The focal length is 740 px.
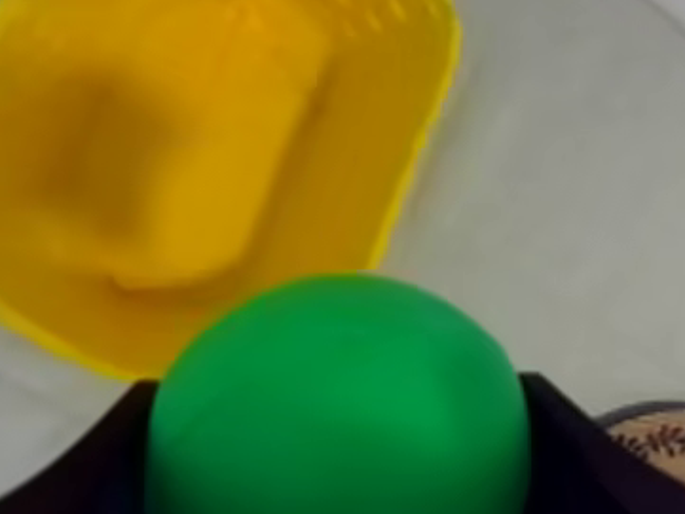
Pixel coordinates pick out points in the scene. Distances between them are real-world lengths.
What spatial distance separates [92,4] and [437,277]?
0.811ft

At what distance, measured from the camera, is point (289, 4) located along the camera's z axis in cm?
38.5

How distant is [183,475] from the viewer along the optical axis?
0.357 feet

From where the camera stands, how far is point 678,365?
1.507 ft

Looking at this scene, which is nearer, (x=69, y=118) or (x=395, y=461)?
(x=395, y=461)

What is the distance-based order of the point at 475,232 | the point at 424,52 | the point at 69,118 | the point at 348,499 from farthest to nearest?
the point at 475,232, the point at 69,118, the point at 424,52, the point at 348,499

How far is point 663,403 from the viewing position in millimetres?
454

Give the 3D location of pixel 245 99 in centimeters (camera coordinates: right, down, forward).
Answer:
(-5.3, -8.6, 39.5)

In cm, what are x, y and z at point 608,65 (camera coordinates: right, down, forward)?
(17.4, -12.5, 44.7)

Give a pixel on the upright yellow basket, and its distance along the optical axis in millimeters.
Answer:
[186, 135], 388 millimeters

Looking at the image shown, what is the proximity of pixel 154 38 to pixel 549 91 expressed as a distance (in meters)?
0.240

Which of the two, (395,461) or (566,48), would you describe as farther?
(566,48)

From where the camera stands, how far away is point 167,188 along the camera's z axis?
1.263 feet

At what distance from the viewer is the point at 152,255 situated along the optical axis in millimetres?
383

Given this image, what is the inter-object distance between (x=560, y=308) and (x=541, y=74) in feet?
0.479

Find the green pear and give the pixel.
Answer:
(334, 425)

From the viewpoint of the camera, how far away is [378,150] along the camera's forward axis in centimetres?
32.2

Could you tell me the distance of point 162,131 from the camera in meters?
0.384

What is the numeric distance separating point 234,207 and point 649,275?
0.270m
